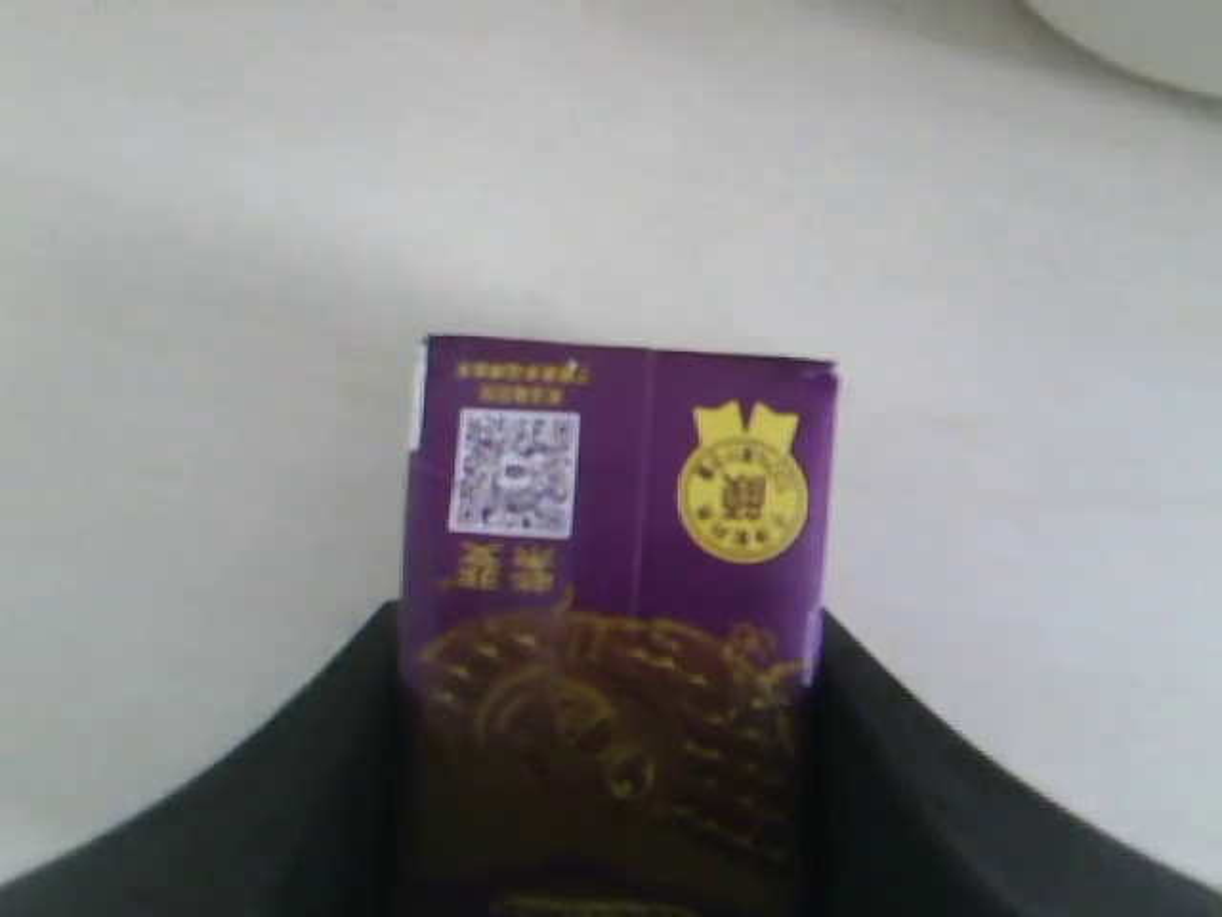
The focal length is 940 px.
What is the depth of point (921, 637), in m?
0.14
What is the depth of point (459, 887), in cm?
6.1
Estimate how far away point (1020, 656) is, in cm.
14.0
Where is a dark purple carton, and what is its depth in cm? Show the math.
Position in the image: (617, 505)
Opposite edges: (402, 623), (815, 651)
Apparent span = √((815 − 402)² + (651 − 623)²) = 414 px
Physical span ≈ 4.0 cm
Depth = focal length × physical span ÷ apparent span = 940 × 4.0 ÷ 414 = 9.1 cm
